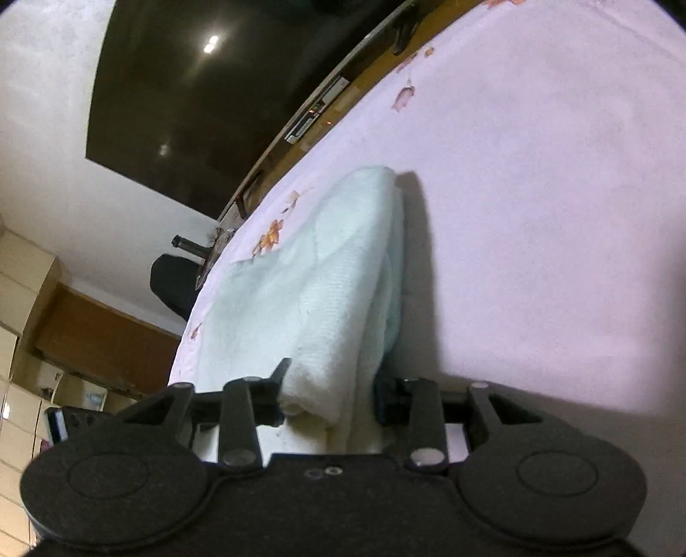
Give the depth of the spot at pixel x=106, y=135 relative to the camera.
Estimated at 80.4 cm.

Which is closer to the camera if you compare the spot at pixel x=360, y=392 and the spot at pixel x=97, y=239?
The spot at pixel x=360, y=392, by the look of it.

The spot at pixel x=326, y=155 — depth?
The spot at pixel x=326, y=155 sits about 34.0 cm away.

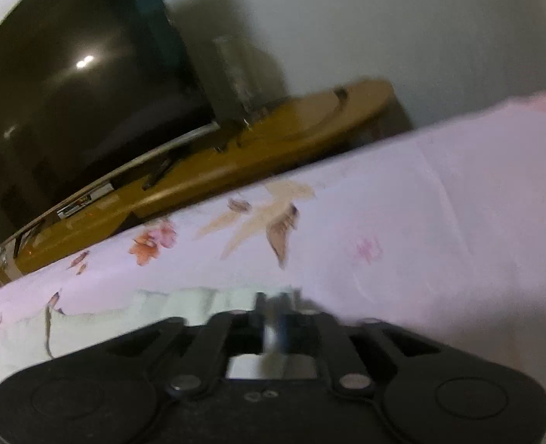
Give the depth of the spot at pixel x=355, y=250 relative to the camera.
Estimated at 20.5 cm.

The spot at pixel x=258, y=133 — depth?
The spot at pixel x=258, y=133 sits about 73.0 cm away.

